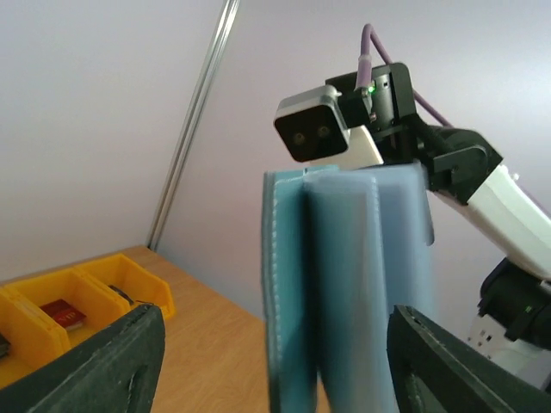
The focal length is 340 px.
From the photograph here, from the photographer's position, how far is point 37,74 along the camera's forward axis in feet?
1.778

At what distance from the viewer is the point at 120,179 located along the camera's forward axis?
0.801 m

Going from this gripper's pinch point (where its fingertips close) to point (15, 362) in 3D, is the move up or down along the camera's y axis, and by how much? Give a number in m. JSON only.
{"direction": "down", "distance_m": 0.203}

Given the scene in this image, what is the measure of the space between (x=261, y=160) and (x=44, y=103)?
47.3 cm

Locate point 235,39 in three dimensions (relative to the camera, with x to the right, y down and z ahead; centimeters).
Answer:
(-9.6, -42.5, 86.4)

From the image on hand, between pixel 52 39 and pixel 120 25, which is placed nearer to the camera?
pixel 52 39

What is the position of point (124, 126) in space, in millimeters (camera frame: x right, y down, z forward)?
(-330, -171, 745)

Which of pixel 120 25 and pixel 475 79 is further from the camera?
pixel 475 79

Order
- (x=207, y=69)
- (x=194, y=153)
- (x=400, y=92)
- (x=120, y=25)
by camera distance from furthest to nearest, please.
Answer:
(x=194, y=153) > (x=207, y=69) > (x=120, y=25) > (x=400, y=92)

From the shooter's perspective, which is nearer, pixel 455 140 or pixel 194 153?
pixel 455 140

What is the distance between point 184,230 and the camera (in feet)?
3.192

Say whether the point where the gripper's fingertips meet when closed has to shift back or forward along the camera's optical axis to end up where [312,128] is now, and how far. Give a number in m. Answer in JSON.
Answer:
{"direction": "forward", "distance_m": 0.126}

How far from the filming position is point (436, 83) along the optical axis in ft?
2.322

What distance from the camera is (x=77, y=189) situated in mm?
710

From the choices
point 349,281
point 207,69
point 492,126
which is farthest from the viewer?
point 207,69

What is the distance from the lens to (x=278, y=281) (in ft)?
0.305

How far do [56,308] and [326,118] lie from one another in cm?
62.6

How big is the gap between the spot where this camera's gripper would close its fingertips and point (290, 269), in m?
0.016

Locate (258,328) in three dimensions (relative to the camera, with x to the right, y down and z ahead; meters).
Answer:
(-0.034, 0.302, 0.816)

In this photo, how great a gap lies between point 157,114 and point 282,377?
0.818 meters

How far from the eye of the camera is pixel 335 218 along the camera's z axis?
94 mm

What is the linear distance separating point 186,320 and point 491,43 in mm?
855

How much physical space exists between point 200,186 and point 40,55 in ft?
1.580

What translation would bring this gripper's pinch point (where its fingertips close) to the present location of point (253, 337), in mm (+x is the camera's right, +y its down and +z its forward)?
(-45, 275, 681)

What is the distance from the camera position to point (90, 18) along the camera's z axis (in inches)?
22.71

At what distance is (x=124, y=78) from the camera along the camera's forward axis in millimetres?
689

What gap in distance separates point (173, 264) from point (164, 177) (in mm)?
246
